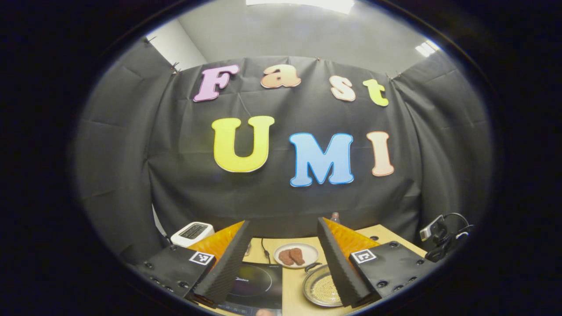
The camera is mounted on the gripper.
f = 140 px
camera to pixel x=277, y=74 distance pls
Roughly 82.4cm.
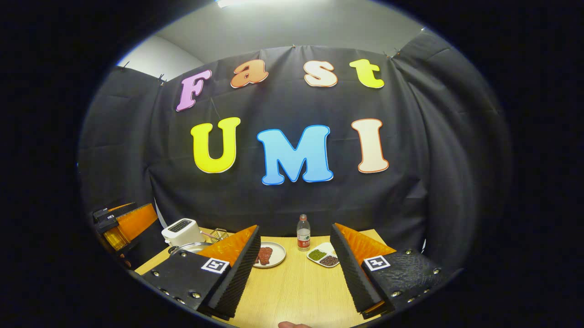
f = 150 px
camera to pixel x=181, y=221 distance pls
Roughly 53.2cm.
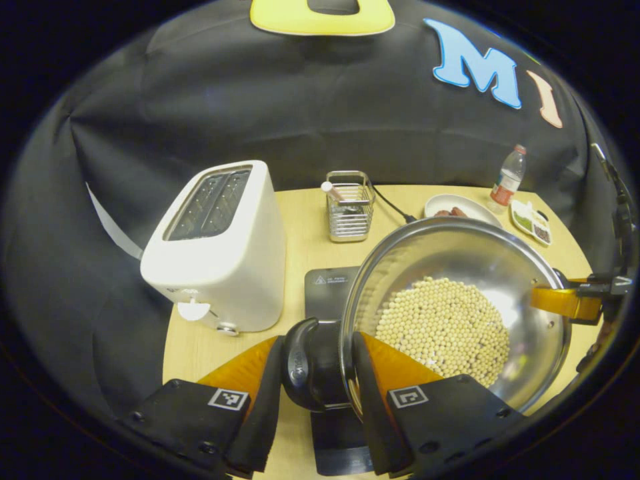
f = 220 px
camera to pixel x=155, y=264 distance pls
Roughly 15.9cm.
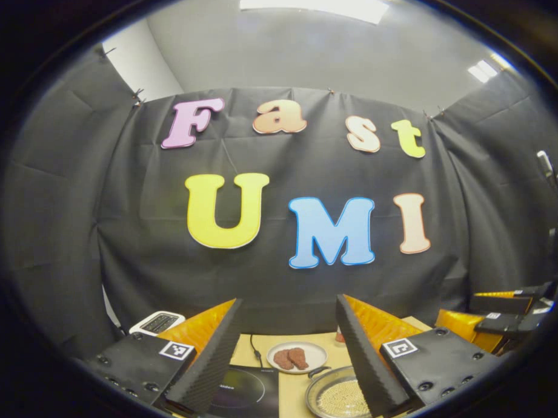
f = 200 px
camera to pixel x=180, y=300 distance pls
Roughly 66.7cm.
